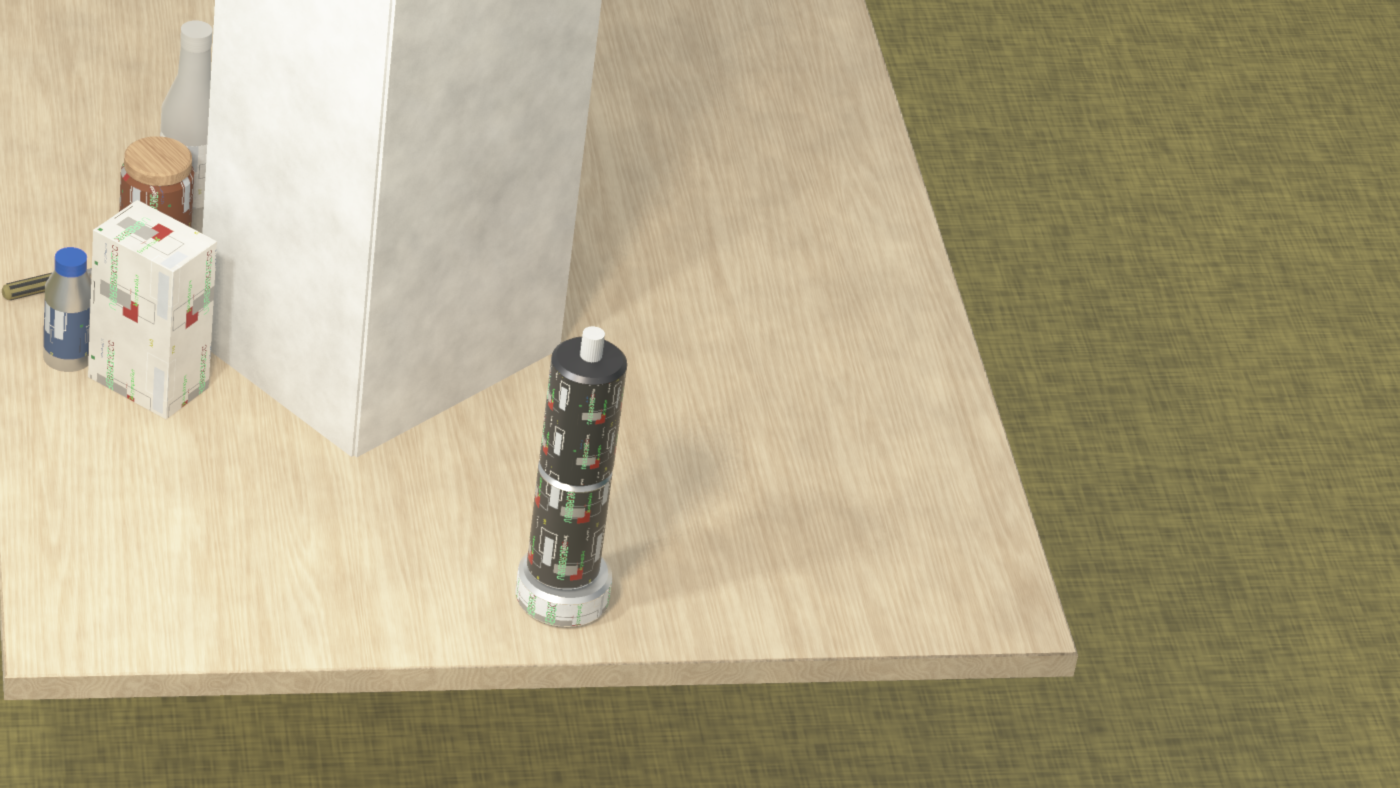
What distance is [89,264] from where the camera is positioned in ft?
14.012

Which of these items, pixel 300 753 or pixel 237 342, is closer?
pixel 237 342

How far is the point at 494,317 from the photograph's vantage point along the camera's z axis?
4.139 metres

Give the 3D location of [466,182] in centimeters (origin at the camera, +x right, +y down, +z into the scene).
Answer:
(-21.2, -19.2, 399.1)

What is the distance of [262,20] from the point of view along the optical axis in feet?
12.848

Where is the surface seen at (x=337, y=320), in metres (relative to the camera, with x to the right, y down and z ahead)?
(-0.332, -0.067, 4.018)

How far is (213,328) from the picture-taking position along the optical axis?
4.168 m

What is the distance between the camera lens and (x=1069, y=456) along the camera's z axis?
5.276 metres

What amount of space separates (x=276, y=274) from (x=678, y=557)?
45.4 cm

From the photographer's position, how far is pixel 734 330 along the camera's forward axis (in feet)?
14.128

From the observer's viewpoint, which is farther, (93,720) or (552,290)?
(93,720)

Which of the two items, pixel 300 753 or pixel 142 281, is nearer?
pixel 142 281

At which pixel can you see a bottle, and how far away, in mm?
(67,312), 4094 mm

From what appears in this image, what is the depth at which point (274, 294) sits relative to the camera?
4.073 meters

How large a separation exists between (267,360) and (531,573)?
376mm

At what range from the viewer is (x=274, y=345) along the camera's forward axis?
4106 millimetres

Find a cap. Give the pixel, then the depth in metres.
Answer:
(592, 344), 3.776 metres

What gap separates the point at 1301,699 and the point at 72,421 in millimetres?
1583

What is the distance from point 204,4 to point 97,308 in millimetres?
655
